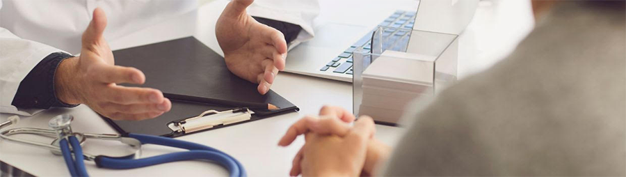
Which has the lower depth value, the metal clipboard clip at (211,120) or the laptop keyboard?
The metal clipboard clip, I think.
the depth at the clipboard (millimetres)?
About 1225mm from the camera.
Depth ordering question: the surface at (501,120) in front of the clear acrylic holder relative to the camera? Return a boolean.
true
What's nearer the camera in this picture, the surface at (486,143) or the surface at (296,41)?
It's the surface at (486,143).
For the log: distance between the laptop keyboard at (366,41) and the metal clipboard clip at (211,120) (millimetres)?
Around 340mm.
What's the range from the camera to the surface at (411,140) (millimetres)?
Its depth is about 661mm.
